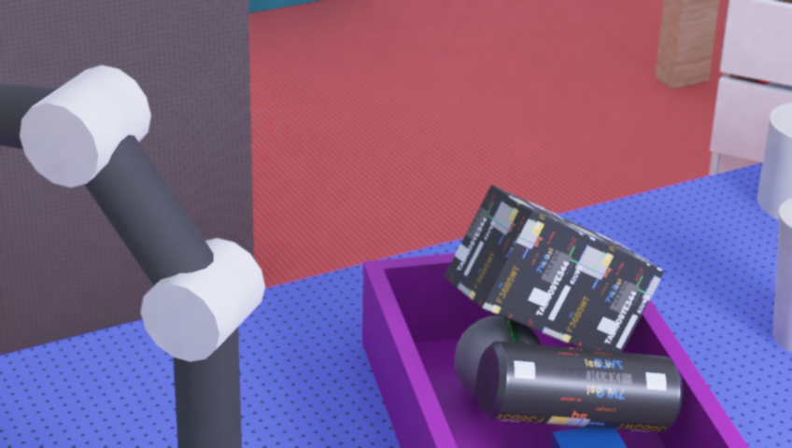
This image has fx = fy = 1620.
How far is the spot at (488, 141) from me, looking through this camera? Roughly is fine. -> 136 inches.
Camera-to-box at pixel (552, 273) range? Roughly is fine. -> 44 inches.
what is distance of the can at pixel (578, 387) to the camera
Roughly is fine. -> 43 inches.
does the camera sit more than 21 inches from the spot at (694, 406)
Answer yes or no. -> Yes.
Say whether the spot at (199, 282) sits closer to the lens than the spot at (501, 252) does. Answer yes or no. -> Yes.
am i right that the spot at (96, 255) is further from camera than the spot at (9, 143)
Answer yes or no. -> Yes.
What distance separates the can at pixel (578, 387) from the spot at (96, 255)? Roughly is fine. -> 69 inches.
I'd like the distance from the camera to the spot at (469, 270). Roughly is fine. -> 45 inches.
